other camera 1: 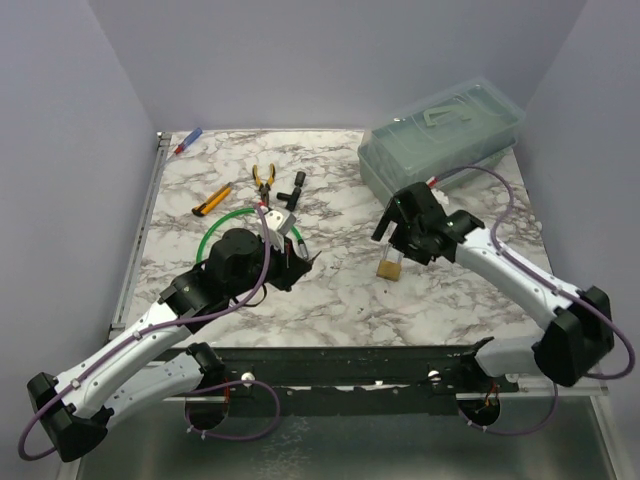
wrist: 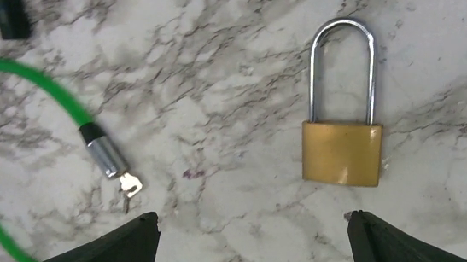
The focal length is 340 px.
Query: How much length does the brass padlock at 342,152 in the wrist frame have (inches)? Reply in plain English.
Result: At full length, the brass padlock at 342,152 in the wrist frame measures close to 4.5 in.
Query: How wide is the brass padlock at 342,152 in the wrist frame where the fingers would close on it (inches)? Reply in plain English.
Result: A gripper closing on the brass padlock at 342,152 in the wrist frame needs an opening of about 1.8 in.
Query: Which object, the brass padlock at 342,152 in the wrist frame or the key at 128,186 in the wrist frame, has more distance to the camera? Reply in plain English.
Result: Looking at the brass padlock at 342,152 in the wrist frame and the key at 128,186 in the wrist frame, the one further back is the key.
